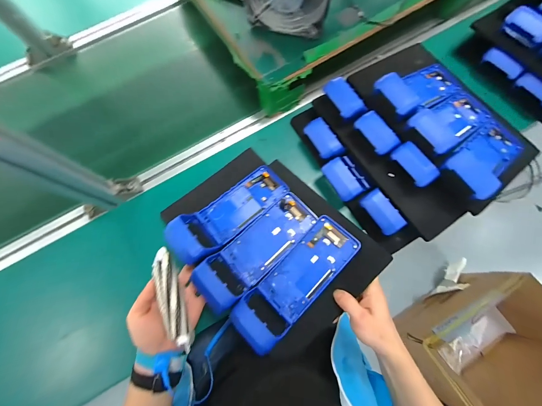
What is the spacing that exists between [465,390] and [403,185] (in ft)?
2.429

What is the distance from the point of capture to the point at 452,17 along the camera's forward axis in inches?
24.95

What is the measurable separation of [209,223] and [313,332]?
0.255 metres

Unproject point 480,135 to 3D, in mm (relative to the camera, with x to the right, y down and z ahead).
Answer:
(407, -132, 480)

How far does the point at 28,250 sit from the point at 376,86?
0.745 m

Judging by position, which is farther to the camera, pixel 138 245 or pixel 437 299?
pixel 437 299

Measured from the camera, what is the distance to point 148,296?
355 mm

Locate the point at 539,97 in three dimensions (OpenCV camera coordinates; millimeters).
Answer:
(552, -218, 507)

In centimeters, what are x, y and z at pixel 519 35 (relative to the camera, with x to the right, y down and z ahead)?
(51.1, -34.4, 50.8)

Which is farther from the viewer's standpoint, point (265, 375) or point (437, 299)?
point (437, 299)

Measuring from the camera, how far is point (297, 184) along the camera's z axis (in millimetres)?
487

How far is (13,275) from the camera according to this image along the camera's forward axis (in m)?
0.496

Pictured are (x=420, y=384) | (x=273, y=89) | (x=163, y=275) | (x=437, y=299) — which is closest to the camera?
(x=163, y=275)

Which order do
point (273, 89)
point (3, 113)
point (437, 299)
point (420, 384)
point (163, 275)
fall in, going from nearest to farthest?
1. point (163, 275)
2. point (420, 384)
3. point (273, 89)
4. point (3, 113)
5. point (437, 299)

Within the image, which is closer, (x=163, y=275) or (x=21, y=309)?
(x=163, y=275)

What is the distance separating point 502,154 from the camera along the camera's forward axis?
0.477m

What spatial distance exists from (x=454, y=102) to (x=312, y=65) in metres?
0.304

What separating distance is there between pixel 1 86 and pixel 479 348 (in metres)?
1.884

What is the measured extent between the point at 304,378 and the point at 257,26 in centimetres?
62.6

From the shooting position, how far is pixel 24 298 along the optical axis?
52.3cm

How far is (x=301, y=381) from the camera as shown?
35.3cm

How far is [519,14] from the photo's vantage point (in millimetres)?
489

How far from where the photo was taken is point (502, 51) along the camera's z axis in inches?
20.62
